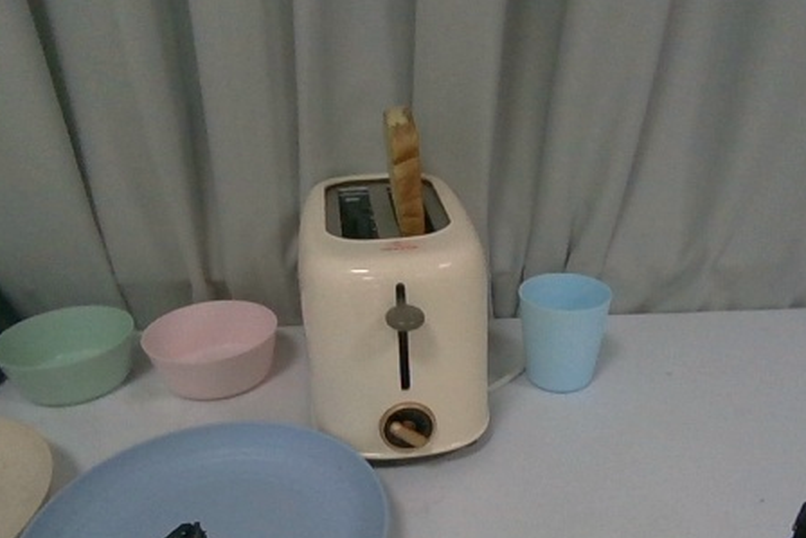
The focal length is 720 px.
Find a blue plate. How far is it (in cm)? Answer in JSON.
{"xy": [290, 506], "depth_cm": 49.2}
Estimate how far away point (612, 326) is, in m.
0.715
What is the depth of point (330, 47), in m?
0.573
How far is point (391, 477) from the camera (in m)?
0.524
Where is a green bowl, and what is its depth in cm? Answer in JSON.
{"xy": [81, 339], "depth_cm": 68.1}
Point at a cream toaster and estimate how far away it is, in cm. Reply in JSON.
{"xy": [394, 304], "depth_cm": 46.6}
